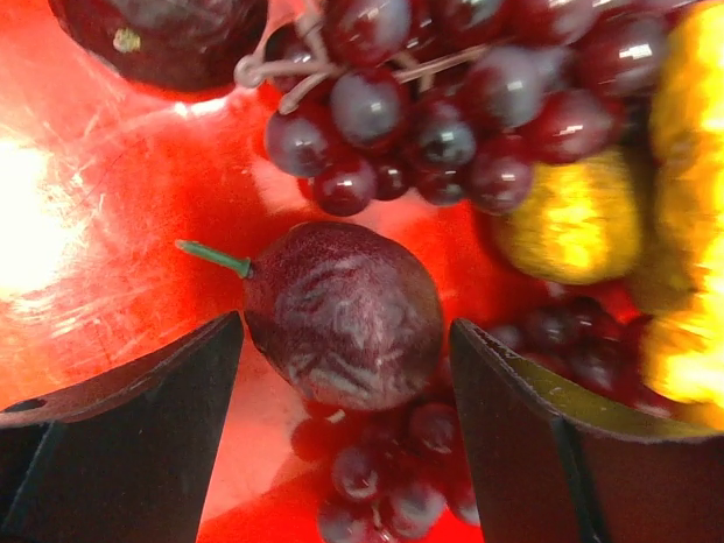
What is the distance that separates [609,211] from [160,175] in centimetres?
14.8

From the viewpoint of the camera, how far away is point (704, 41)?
0.111m

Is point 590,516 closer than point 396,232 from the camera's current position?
Yes

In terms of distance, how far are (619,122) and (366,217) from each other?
0.284 ft

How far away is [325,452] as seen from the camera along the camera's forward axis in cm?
19.3

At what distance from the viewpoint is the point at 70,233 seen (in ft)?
0.466

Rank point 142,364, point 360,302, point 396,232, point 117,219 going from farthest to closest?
point 396,232
point 117,219
point 360,302
point 142,364

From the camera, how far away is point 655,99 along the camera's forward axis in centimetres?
12.7

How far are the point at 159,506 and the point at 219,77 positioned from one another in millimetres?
102

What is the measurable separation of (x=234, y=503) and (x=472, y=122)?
170 millimetres

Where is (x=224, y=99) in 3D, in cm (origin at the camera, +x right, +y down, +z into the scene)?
(-4.4, -5.5, 14.6)

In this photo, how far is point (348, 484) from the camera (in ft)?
0.528

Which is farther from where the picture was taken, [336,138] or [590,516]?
[336,138]

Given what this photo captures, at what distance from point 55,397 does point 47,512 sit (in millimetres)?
23

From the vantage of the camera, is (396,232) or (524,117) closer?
(524,117)

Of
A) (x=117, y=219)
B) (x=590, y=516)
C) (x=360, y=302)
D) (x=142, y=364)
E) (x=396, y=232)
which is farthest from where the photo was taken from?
(x=396, y=232)

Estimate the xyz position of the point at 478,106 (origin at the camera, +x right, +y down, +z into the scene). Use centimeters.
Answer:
(3.0, -4.2, 11.6)

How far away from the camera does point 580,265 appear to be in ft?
0.519

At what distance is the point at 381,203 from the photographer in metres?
0.172

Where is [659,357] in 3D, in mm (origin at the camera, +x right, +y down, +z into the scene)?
(72, 21, 110)

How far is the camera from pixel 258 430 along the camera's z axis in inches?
7.10

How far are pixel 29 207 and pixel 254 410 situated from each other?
103 millimetres

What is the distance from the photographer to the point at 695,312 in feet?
0.393
